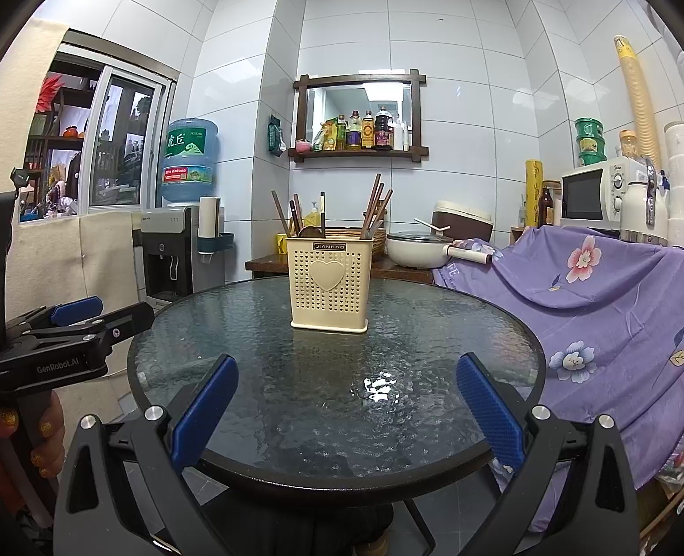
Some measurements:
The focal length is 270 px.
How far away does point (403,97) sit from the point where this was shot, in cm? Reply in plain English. Point (403,97) appears at a camera distance of 128.7 centimetres.
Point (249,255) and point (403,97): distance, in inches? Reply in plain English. Straight-line distance, point (249,255) to point (403,97): 47.8 inches.
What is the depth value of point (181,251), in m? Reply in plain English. The distance from the camera to point (181,251) is 0.982 metres.
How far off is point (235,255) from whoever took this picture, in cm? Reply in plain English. The estimated depth of point (235,255) from the camera is 124.1 centimetres.
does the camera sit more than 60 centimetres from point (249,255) Yes.
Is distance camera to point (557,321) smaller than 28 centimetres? No.
